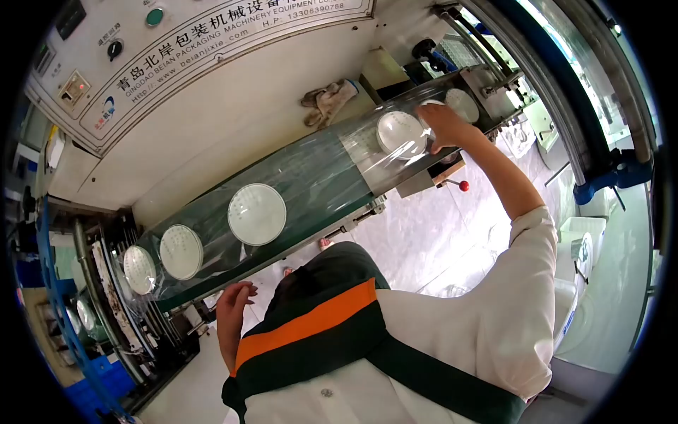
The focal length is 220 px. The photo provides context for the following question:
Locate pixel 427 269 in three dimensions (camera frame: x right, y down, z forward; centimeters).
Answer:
(60.9, 46.3, 132.2)

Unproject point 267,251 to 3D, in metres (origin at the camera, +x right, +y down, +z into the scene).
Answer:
(-0.136, 0.100, 0.401)

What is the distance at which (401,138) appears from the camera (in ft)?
1.517

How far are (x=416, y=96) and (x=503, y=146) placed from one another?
42.50 inches

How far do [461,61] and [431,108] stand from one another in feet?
5.513

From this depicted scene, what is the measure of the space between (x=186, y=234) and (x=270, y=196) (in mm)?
203

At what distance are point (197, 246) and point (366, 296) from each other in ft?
1.107

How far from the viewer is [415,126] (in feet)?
1.492

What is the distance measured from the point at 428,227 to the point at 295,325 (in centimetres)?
132.1

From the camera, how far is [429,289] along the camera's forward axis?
4.193ft

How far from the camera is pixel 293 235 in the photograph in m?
0.416

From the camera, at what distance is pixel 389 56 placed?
1.904 ft

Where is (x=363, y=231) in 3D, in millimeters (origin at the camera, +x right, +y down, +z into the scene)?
(165, 194, 1340)

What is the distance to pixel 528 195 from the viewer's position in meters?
0.253

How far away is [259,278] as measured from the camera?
1220 mm

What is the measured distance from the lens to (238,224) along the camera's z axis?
1.241 feet

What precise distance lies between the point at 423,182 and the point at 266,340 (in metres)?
0.514

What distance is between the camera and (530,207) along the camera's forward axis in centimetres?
25.4
